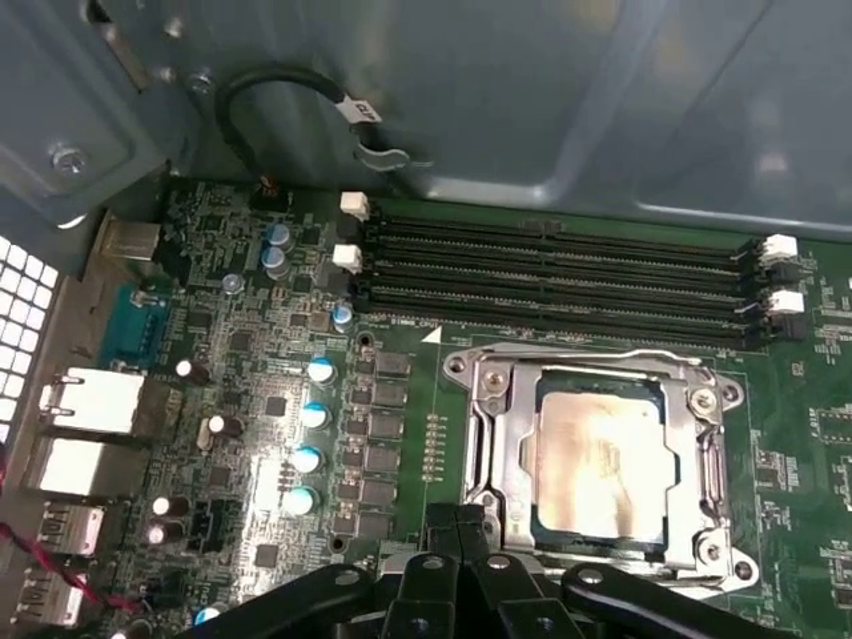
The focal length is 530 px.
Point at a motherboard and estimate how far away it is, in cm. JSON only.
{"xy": [336, 405], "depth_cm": 17.5}
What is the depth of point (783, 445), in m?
0.175
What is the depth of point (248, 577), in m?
0.160
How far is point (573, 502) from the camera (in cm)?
16.1
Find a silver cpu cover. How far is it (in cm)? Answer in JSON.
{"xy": [595, 462], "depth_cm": 16.5}
